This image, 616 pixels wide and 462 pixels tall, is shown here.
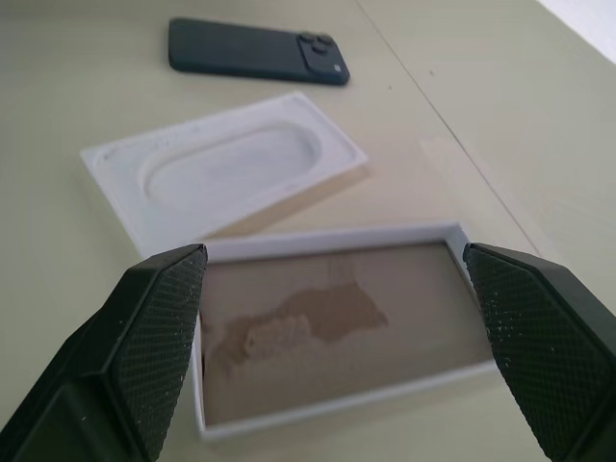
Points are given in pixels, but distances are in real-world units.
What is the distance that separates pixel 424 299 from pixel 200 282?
0.173 m

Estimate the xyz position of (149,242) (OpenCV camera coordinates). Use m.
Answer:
(-0.088, 0.006, 0.219)

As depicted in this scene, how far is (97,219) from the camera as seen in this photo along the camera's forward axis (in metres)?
0.220

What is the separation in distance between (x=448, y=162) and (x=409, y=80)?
4.87 inches

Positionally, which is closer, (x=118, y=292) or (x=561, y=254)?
(x=118, y=292)

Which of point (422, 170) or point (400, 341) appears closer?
point (400, 341)

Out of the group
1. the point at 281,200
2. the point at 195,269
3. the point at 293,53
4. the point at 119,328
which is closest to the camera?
the point at 119,328

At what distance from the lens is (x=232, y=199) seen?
25.1 cm

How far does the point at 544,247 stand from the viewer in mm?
284

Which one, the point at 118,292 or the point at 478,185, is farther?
the point at 478,185

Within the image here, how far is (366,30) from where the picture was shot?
44.8 cm

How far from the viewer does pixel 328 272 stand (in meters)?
0.232

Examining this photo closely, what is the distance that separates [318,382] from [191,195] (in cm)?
13.9

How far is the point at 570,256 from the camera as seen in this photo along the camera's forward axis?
0.284 meters

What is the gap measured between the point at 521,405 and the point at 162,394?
0.070 m

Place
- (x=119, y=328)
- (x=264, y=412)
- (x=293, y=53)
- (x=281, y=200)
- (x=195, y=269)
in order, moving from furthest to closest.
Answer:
(x=293, y=53), (x=281, y=200), (x=264, y=412), (x=195, y=269), (x=119, y=328)

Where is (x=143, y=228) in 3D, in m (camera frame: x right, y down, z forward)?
(-0.094, -0.001, 0.224)

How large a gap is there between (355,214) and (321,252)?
0.143 feet

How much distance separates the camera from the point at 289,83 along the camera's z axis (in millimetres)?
347

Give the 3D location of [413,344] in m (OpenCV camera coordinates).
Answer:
(0.062, 0.063, 0.212)

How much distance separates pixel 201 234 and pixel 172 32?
21.5cm

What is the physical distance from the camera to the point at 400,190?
0.291 meters

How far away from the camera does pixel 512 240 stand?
282mm
